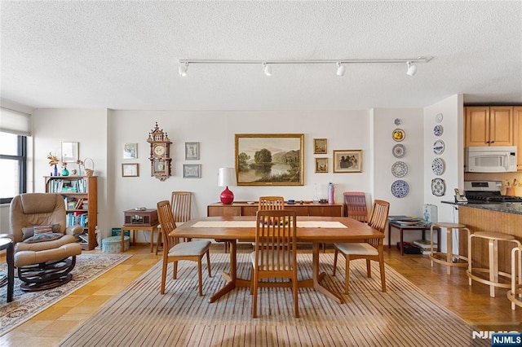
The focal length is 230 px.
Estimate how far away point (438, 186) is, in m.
4.12
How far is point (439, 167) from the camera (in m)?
4.12
